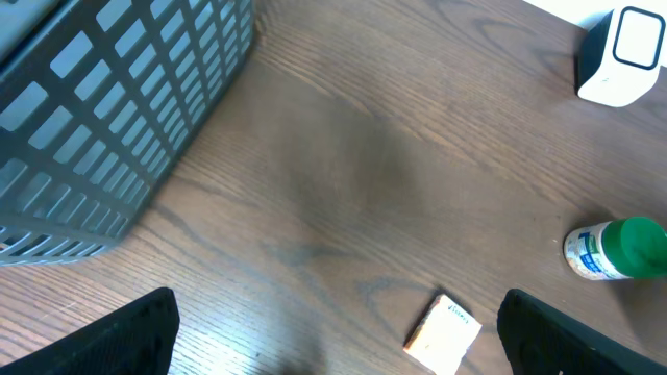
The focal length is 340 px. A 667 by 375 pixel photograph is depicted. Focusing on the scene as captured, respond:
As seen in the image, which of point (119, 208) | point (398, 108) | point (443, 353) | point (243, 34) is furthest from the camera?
point (398, 108)

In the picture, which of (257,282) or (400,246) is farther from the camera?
(400,246)

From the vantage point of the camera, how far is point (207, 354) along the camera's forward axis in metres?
0.35

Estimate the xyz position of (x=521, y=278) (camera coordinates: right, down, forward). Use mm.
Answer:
(233, 115, 423)

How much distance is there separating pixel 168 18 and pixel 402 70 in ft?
1.12

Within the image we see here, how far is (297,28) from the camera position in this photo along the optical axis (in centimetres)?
49.0

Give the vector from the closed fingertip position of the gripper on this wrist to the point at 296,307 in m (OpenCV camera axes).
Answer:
(-0.043, 0.099, 0.278)

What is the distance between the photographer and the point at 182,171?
40.1cm

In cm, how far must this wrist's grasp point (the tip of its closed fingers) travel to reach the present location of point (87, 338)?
5.7

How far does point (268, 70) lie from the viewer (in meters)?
0.46

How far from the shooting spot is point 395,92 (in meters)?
0.48

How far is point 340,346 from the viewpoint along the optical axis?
0.37 m

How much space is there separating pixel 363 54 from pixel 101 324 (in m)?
0.48

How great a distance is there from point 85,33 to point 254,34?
0.33 metres

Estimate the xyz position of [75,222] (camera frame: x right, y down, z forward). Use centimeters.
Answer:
(-19.7, 2.6, 25.2)

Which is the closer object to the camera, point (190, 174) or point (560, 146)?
point (190, 174)

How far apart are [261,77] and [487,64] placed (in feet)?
1.13

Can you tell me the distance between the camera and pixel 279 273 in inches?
15.04

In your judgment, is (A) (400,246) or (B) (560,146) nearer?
(A) (400,246)

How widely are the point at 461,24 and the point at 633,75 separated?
0.829 ft

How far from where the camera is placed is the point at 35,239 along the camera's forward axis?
22.4 cm

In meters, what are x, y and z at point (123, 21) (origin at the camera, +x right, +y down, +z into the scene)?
(-0.125, -0.098, 0.196)

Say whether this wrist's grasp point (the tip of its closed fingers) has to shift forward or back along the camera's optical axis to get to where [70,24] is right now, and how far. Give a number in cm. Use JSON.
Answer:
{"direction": "forward", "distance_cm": 6.2}

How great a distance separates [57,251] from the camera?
10.23 inches

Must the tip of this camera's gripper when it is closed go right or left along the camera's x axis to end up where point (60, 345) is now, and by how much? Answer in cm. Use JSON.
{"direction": "left", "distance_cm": 5.1}

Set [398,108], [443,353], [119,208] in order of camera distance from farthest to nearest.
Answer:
[398,108] → [443,353] → [119,208]
